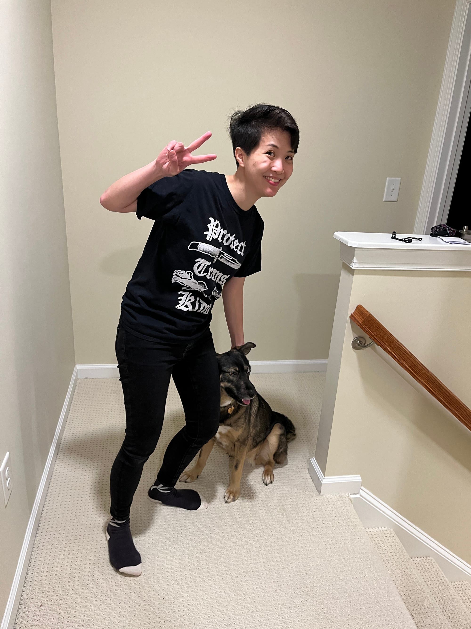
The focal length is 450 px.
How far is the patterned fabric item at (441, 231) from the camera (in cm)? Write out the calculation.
Edges: (430, 231), (456, 230)
Actual size ≈ 9.9 cm
Size in pixels = √((456 − 430)² + (231 − 230)²) = 26 px
Depth = focal length × actual size / size in pixels = 450 × 9.9 / 26 = 171.3 cm
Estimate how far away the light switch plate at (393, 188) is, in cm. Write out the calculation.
Edges: (394, 177), (390, 201)
Actual size ≈ 14.1 cm
Size in pixels = √((394 − 390)² + (201 − 177)²) = 24 px
Depth = focal length × actual size / size in pixels = 450 × 14.1 / 24 = 264.4 cm
